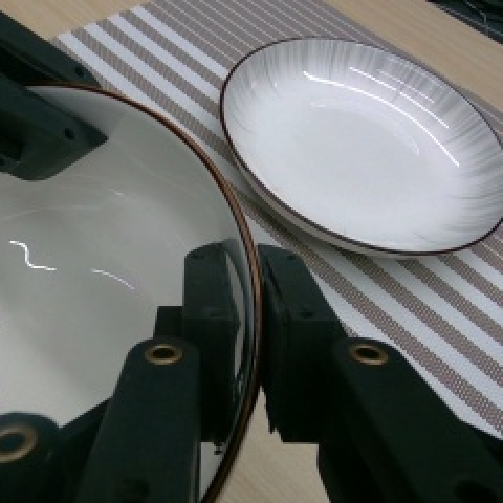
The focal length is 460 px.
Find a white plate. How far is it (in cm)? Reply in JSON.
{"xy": [365, 147], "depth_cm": 30.2}
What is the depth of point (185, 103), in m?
0.309
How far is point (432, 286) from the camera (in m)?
0.259
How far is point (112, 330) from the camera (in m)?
0.145
